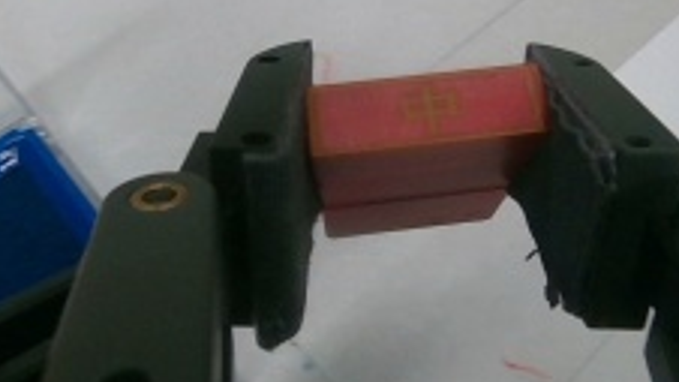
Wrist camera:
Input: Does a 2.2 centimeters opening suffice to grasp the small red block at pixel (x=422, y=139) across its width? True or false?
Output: false
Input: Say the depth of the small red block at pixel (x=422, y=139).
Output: 0.097 meters
